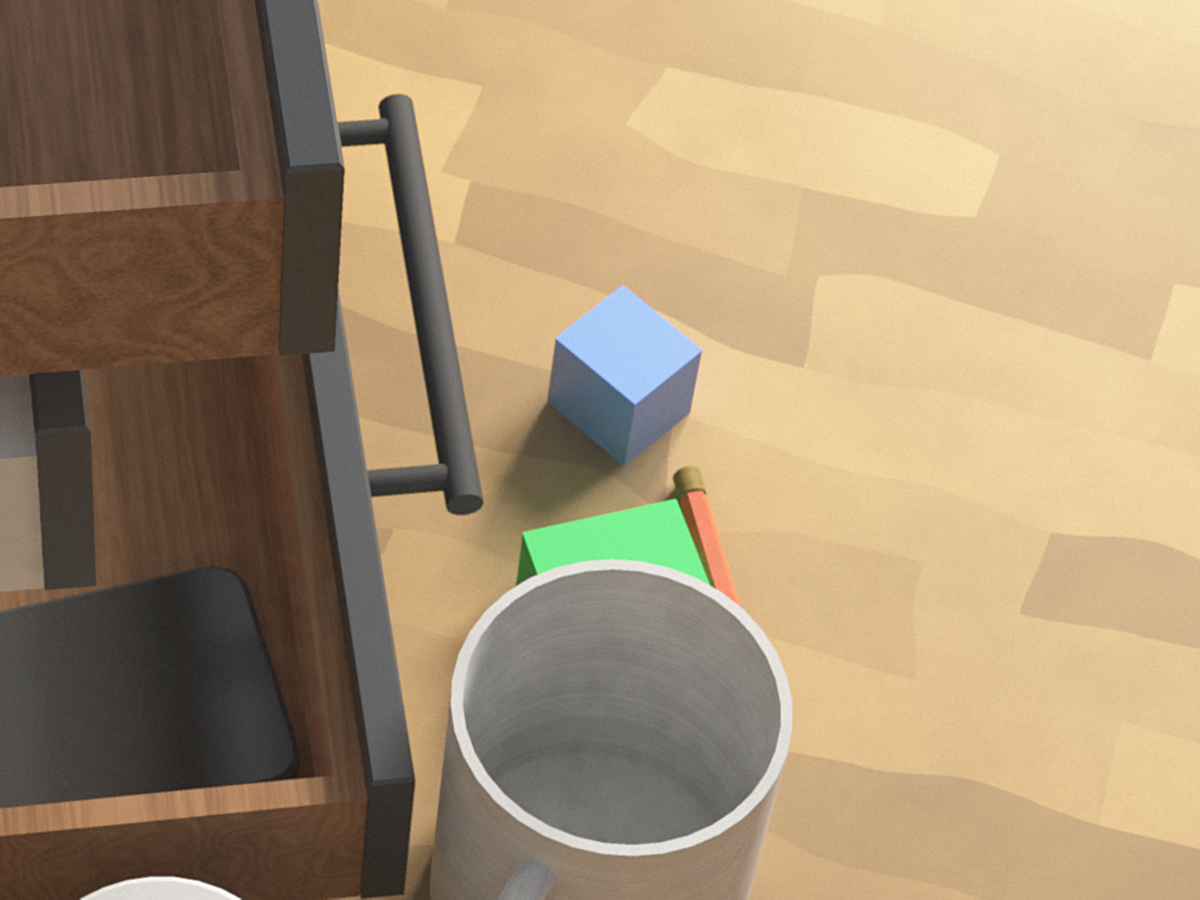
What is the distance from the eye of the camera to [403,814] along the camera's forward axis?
98.1 centimetres

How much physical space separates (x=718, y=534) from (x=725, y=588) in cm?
2.6

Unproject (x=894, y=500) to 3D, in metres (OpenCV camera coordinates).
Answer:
(0.090, 0.015, 1.133)

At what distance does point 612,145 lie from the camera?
1202 millimetres

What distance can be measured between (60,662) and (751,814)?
0.695 ft

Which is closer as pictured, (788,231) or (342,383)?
(342,383)

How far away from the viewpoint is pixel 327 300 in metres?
0.789

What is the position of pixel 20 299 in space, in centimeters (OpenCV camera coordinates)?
(-12.1, -3.1, 77.4)

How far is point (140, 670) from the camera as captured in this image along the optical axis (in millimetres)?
1041

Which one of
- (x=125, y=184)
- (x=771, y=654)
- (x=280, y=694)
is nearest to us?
(x=125, y=184)

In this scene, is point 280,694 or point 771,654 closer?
point 771,654

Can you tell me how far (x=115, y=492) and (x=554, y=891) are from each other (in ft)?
0.676

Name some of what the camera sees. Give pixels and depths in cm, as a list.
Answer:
- block (623,375): 110.9 cm

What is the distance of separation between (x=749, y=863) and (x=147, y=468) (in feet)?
0.744

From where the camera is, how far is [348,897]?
1.019 metres

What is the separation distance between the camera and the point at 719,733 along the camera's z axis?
3.368ft

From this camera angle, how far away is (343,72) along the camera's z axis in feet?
3.968

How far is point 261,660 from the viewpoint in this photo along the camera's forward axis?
3.433ft
